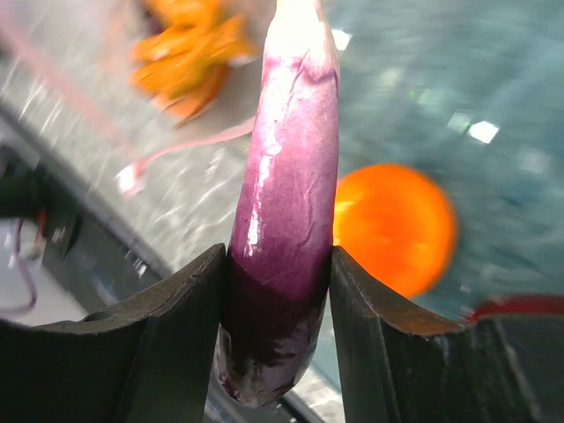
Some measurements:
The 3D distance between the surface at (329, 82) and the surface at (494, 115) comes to 5.8 inches.
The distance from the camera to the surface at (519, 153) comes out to 8.2 inches.
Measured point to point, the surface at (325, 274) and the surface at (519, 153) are 6.2 inches apart.
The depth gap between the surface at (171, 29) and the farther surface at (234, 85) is 1.9 inches.
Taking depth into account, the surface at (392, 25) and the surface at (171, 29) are 6.3 inches apart.
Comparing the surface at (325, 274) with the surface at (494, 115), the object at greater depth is the surface at (494, 115).
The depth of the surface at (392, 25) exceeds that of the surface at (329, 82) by 4.5 inches.
